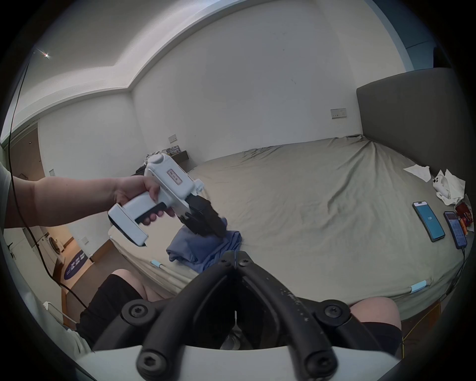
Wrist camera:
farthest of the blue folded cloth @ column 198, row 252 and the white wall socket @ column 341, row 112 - the white wall socket
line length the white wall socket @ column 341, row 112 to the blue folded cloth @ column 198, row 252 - 165.0 centimetres
